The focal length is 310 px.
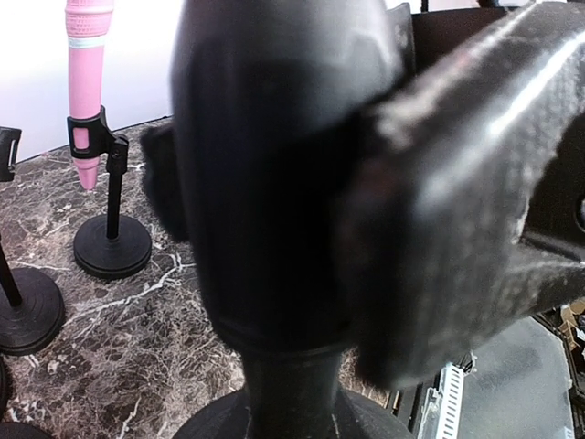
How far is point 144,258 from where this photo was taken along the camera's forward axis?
1.243 ft

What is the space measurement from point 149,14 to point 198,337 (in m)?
0.633

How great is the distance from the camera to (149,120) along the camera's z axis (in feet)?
2.383

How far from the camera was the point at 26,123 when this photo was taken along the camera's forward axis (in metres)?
0.420

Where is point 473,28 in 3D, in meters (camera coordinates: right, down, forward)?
(0.049, -0.050, 0.060)

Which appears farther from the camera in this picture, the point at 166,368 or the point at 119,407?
the point at 166,368

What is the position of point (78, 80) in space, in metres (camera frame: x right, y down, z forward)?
(-0.183, -0.124, 0.218)

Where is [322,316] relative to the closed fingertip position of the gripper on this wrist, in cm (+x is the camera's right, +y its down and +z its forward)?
(0.4, -3.9, -4.4)

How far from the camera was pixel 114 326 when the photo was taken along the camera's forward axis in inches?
11.89

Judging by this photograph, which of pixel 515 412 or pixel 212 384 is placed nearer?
pixel 212 384

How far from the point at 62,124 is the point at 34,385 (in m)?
0.498

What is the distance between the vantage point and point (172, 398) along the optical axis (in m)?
0.268

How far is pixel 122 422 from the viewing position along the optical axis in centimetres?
22.7

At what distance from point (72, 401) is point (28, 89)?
501 millimetres

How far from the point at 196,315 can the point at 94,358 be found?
0.442 feet

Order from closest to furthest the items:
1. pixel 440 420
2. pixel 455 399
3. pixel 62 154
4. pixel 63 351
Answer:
1. pixel 63 351
2. pixel 440 420
3. pixel 455 399
4. pixel 62 154

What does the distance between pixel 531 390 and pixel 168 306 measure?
671mm

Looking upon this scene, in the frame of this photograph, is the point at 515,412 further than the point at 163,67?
No

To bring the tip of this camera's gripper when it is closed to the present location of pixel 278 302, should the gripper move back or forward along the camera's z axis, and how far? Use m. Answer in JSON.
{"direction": "back", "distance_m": 0.046}

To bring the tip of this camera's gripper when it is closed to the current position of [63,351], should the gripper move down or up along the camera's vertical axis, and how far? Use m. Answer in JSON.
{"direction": "down", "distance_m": 0.083}

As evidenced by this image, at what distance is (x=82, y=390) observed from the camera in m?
0.233

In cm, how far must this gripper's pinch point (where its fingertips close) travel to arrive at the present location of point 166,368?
25.8

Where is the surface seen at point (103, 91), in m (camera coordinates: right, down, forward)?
(-0.383, -0.273, 0.550)

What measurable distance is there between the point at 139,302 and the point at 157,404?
0.419 ft

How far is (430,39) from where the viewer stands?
0.229 ft

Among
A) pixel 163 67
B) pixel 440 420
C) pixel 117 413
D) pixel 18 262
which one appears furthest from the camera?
pixel 163 67

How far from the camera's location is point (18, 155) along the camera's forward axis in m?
0.435
